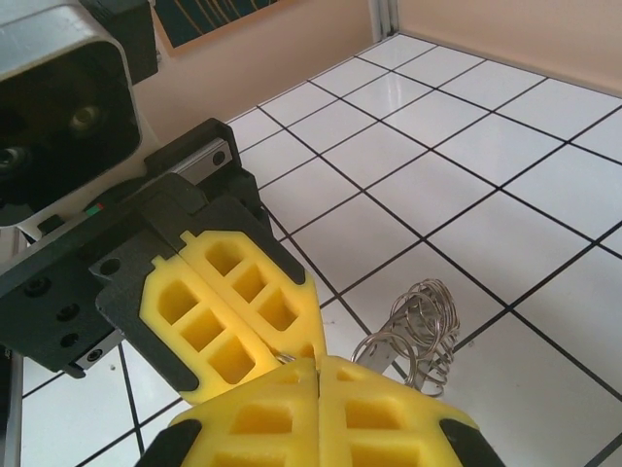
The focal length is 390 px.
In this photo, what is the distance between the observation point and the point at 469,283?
32.6 centimetres

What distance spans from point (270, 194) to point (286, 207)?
0.122 feet

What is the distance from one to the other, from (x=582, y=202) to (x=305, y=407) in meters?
0.386

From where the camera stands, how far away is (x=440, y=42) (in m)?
0.642

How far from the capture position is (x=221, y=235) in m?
0.121

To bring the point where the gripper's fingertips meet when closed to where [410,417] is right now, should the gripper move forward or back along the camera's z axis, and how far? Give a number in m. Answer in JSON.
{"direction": "back", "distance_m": 0.029}

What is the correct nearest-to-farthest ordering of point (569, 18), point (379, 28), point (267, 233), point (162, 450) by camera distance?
point (162, 450), point (267, 233), point (569, 18), point (379, 28)

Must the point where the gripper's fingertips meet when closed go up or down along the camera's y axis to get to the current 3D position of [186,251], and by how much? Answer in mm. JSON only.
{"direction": "up", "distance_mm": 30}

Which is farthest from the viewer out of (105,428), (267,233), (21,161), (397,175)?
(397,175)

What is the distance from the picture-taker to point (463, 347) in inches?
11.47

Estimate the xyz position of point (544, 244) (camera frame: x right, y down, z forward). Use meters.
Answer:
(0.205, 0.006, 0.333)

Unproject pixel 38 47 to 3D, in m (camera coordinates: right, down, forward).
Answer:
(-0.052, -0.036, 0.073)

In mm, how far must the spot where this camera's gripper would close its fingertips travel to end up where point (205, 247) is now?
53

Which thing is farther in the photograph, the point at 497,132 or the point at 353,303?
the point at 497,132

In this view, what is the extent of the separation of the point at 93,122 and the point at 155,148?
0.055 m

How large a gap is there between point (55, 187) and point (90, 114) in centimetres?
2.5

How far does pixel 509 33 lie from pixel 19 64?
0.647m

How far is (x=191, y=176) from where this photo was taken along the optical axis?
0.491ft

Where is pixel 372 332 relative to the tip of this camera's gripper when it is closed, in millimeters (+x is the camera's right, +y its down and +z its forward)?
(49, 44, 225)

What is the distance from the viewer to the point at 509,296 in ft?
1.016

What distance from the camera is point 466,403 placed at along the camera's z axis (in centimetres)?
26.5

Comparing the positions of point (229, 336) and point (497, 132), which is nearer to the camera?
point (229, 336)

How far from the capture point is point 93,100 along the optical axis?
0.293ft

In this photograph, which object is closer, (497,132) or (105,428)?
(105,428)

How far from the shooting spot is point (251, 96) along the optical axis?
703 millimetres

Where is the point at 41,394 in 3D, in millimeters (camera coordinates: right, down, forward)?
(-254, 148, 358)

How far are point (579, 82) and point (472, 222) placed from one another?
0.277 meters
